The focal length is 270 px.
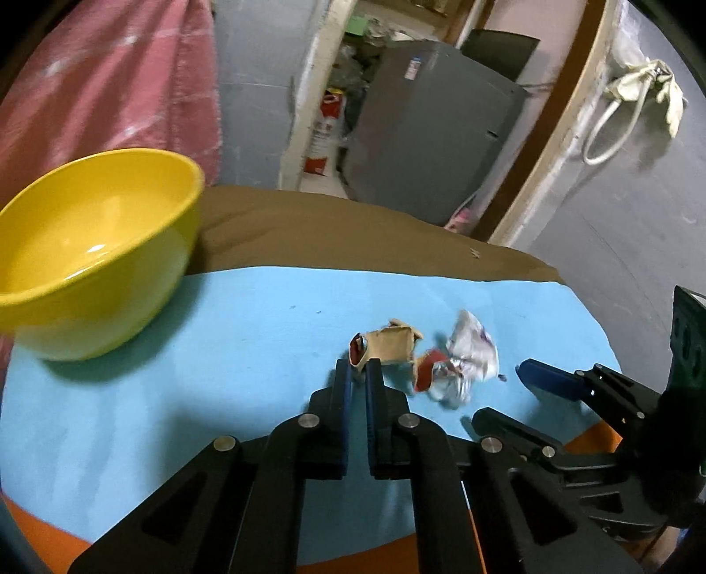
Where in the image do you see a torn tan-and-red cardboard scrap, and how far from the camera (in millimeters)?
[388, 346], 130 millimeters

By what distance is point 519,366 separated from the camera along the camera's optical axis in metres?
0.172

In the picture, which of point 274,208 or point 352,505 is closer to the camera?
point 352,505

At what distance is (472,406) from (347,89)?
1.565m

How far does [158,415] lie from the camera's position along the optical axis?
3.37 inches

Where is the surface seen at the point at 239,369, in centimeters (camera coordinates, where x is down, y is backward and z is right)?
(3.3, -11.3, -5.3)

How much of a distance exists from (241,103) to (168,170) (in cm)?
42.2

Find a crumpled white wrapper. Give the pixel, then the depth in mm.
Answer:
[469,353], 135 mm

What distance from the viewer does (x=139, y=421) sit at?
8.0 centimetres

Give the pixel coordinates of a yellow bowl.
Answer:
(94, 247)

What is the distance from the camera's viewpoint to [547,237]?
2.482 ft

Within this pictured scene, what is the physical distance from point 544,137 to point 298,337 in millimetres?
942

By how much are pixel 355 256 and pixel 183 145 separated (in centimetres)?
35.9

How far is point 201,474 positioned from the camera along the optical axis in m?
0.052

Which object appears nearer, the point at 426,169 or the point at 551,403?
the point at 551,403

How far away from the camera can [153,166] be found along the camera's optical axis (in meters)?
0.117

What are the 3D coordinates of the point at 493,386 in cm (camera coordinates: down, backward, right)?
(5.9, -15.6, 9.2)

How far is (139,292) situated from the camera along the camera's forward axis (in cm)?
7.5

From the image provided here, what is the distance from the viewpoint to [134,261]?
65mm
